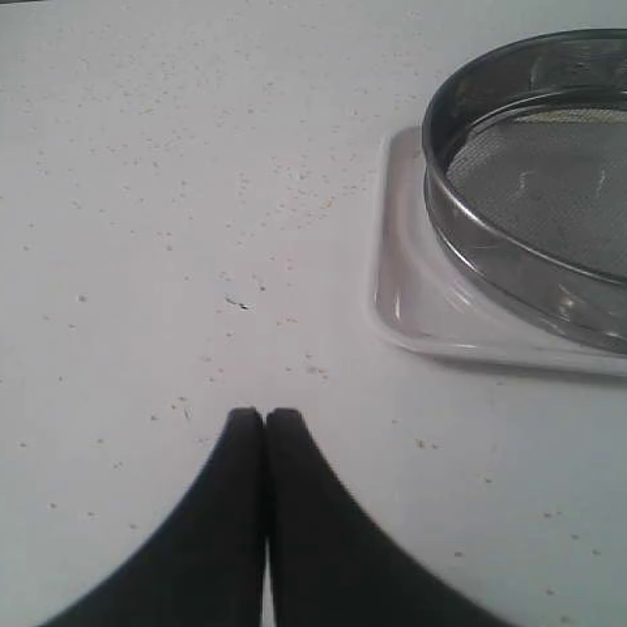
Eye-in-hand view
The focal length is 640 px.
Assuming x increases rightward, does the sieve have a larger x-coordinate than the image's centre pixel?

Yes.

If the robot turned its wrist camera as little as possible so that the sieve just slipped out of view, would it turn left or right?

Left.

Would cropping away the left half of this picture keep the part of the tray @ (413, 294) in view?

Yes.

